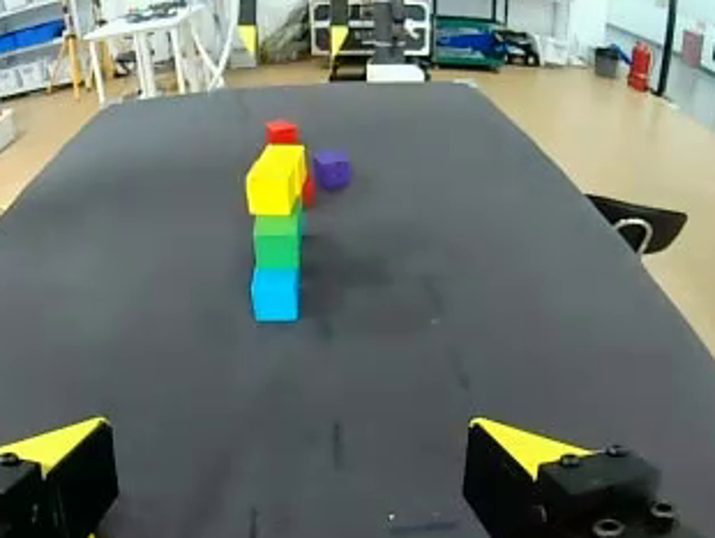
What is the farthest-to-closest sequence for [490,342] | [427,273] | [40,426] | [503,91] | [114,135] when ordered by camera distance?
1. [503,91]
2. [114,135]
3. [427,273]
4. [490,342]
5. [40,426]

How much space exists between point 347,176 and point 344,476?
33.3cm

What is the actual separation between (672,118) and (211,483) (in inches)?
164.02

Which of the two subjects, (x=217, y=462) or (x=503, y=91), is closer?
(x=217, y=462)

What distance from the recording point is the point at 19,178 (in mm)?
2239

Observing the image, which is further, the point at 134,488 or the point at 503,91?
the point at 503,91

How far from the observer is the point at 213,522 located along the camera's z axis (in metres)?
0.219

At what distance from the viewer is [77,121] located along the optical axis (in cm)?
291.7

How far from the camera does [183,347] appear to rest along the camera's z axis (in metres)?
0.321

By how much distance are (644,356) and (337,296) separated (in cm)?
24.1

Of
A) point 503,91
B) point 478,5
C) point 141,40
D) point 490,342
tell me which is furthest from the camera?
point 478,5

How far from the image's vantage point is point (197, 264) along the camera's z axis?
15.67 inches

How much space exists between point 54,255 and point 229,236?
0.579ft

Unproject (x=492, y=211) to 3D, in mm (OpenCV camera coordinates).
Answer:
(136, -57, 477)

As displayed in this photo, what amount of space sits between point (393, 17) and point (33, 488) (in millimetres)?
2884

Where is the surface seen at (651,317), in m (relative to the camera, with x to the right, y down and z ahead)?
(0.245, 0.041, 0.350)

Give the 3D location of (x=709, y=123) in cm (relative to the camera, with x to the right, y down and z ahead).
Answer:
(306.7, -119.7, 325.6)

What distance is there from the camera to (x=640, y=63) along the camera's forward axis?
3.751 meters

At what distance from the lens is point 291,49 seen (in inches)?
156.03

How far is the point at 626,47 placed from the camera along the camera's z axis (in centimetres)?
409.0

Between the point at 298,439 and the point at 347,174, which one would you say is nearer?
the point at 298,439

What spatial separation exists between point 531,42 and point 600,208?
401.6 centimetres

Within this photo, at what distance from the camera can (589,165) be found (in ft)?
7.783
